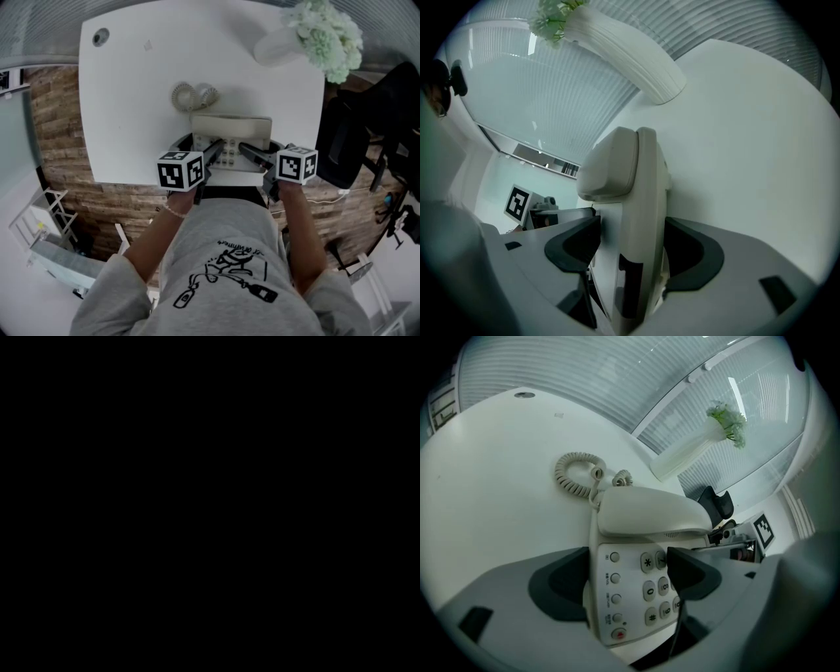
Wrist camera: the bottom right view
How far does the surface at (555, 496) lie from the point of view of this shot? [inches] 4.0
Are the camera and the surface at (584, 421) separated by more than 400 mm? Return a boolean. false
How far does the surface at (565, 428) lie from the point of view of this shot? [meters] 0.155
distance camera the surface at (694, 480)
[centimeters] 70.5
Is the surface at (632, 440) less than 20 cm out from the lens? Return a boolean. false
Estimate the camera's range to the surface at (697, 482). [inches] 28.5
